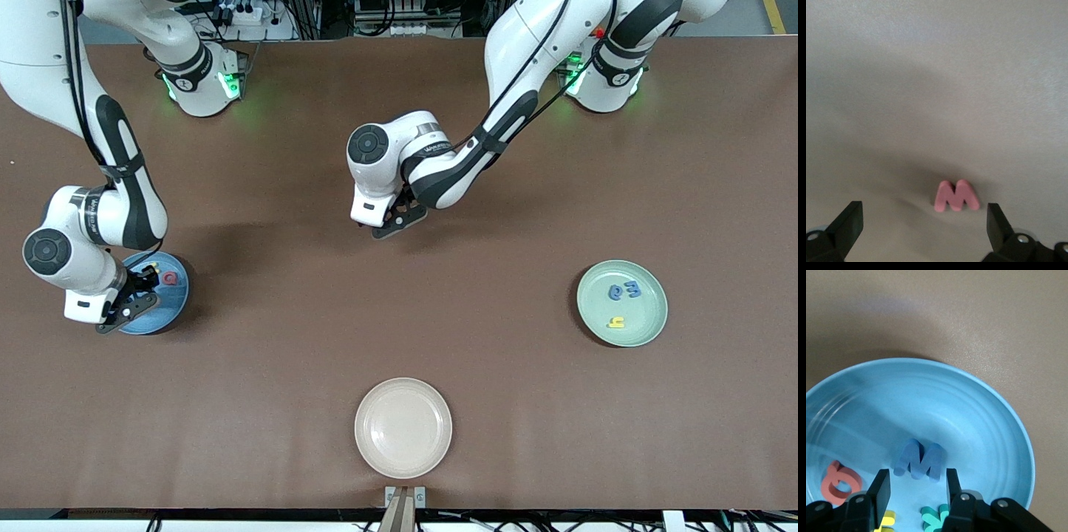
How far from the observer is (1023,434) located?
0.154 metres

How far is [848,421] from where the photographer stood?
15.8cm

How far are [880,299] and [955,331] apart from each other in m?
0.057

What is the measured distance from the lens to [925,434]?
0.547 ft

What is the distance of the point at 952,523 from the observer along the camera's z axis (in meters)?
0.088

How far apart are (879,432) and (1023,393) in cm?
11.9

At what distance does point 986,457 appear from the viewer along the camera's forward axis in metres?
0.175

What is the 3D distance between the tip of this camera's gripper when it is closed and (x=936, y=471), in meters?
0.015

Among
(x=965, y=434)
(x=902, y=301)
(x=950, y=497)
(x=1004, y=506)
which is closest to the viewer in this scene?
(x=1004, y=506)

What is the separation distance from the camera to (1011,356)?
6.43 inches

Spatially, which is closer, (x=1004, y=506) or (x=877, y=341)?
(x=1004, y=506)

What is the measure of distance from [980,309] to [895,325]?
0.062 metres

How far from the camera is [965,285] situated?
14.8 centimetres

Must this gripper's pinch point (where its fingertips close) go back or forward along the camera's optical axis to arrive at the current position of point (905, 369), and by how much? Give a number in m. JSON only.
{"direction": "back", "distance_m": 0.021}

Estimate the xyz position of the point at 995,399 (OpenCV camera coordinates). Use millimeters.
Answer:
(41, -1, 151)

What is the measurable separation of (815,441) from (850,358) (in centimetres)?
6.8

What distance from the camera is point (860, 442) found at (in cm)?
16.4

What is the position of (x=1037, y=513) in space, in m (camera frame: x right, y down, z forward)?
(0.097, 0.109, 0.204)

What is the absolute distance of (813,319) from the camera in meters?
0.144

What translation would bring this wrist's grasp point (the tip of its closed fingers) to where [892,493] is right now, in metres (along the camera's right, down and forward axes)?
(-0.023, 0.019, 0.014)

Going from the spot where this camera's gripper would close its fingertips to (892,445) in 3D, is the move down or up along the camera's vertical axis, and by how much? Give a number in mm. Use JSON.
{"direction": "up", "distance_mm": 25}

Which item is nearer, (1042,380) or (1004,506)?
(1004,506)

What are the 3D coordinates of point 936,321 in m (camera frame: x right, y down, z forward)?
(-0.001, -0.057, 0.152)

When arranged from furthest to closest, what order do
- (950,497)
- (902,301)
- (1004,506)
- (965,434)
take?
(965,434) → (902,301) → (950,497) → (1004,506)

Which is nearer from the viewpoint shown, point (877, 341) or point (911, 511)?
point (877, 341)

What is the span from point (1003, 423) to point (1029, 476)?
0.154 feet

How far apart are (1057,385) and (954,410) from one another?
0.287 ft
